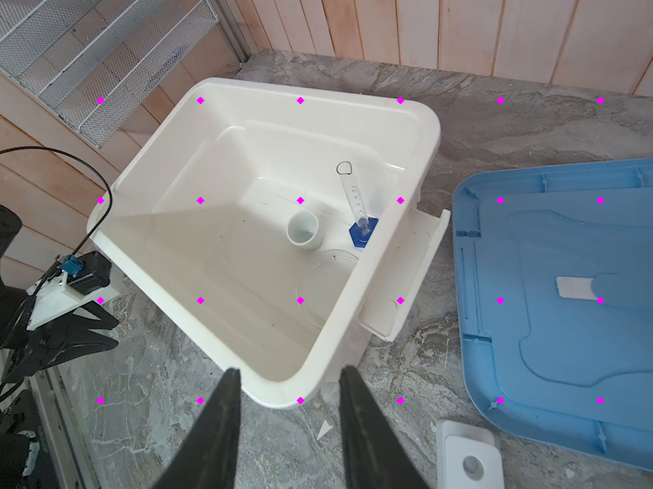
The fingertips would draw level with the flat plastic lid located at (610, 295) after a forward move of 14.7 centimeters.
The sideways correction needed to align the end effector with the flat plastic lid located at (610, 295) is 28.9 centimeters to the right.
